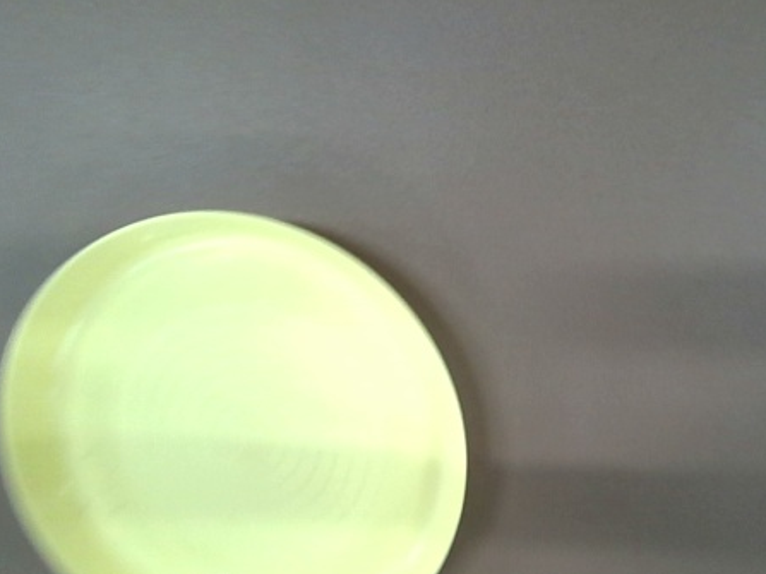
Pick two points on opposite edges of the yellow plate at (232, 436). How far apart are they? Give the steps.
Actual size ≈ 18.7 cm
Opposite edges: (1, 369), (463, 505)
Apparent size = √((463 - 1)² + (505 - 369)²) = 482 px
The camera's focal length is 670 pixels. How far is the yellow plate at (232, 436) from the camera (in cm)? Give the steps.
Depth = focal length × actual size / apparent size = 670 × 18.7 / 482 = 26.0 cm
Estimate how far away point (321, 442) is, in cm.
26.4
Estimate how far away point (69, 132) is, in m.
0.252
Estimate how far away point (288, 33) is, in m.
0.238
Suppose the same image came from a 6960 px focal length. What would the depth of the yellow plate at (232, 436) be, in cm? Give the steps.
Depth = focal length × actual size / apparent size = 6960 × 18.7 / 482 = 270.0 cm
